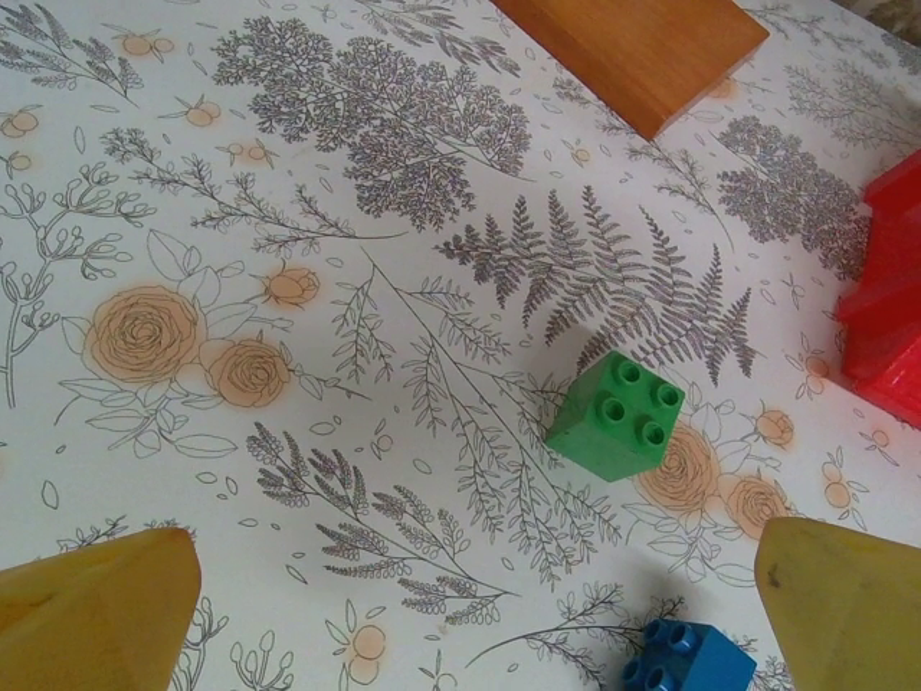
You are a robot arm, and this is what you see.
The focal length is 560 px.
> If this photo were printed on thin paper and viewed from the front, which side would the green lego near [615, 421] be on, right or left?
Right.
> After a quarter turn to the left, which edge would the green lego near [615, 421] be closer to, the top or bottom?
Top.
